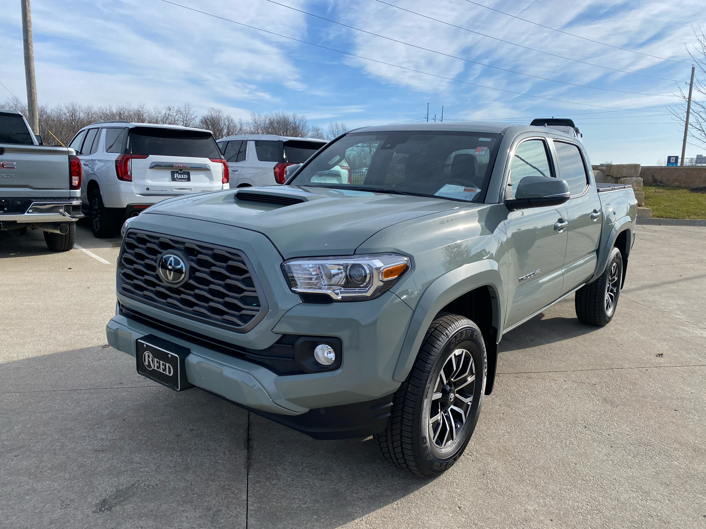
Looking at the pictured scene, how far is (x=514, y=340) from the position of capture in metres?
4.87

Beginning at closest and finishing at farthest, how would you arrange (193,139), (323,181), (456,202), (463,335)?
1. (463,335)
2. (456,202)
3. (323,181)
4. (193,139)

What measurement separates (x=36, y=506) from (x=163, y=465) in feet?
1.84

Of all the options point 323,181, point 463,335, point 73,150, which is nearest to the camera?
point 463,335

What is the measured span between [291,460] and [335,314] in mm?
1092

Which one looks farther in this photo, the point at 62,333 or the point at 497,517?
the point at 62,333

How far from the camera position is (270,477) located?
2.64 m

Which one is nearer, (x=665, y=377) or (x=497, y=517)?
(x=497, y=517)

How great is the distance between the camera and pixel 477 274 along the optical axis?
8.83 feet

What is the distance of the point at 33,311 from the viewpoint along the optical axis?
16.3ft

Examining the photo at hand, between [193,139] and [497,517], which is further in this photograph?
[193,139]

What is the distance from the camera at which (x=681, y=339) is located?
16.5 feet

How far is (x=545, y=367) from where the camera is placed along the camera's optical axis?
422 cm

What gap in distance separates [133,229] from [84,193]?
775 centimetres

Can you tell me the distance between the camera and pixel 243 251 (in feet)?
7.40

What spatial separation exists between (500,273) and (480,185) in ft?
1.97

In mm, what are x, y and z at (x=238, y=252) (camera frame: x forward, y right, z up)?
(2270, -490, 50)

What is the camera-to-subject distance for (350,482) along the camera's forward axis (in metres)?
2.63

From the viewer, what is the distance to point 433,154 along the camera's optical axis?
3.56 metres

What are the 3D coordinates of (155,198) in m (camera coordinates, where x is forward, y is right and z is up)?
(8.53, -3.18, 1.07)

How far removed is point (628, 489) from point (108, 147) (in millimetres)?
8728

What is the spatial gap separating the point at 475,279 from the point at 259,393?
3.98 ft

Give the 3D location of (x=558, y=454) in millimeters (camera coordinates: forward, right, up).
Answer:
(2951, 1145, -1057)
